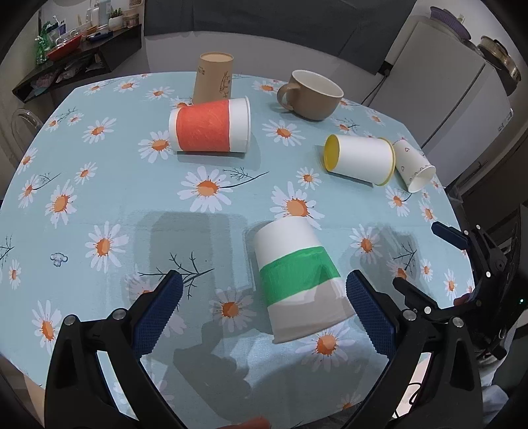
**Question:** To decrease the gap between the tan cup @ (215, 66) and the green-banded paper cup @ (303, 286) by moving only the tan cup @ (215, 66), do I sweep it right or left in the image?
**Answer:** right

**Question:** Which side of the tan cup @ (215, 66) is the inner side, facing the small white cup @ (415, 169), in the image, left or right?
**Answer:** right

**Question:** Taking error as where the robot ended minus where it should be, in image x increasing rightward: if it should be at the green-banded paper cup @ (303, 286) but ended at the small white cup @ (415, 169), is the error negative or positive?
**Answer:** positive

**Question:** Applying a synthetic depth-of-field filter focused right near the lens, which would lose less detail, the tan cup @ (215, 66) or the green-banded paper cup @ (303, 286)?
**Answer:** the green-banded paper cup

